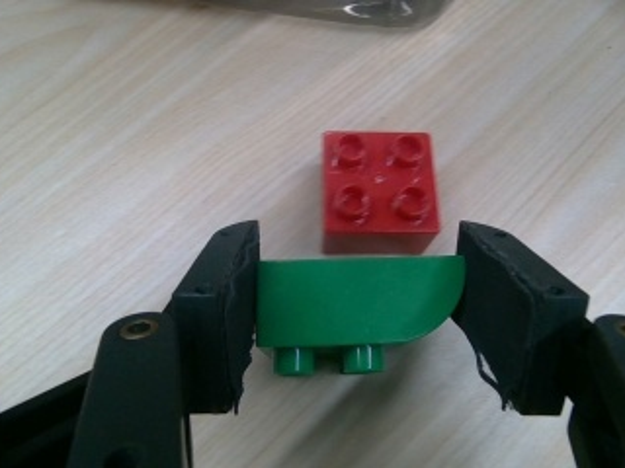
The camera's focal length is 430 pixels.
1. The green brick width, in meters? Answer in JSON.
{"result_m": 0.024}
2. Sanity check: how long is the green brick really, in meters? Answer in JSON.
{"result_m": 0.041}
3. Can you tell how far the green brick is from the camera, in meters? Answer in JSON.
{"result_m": 0.087}
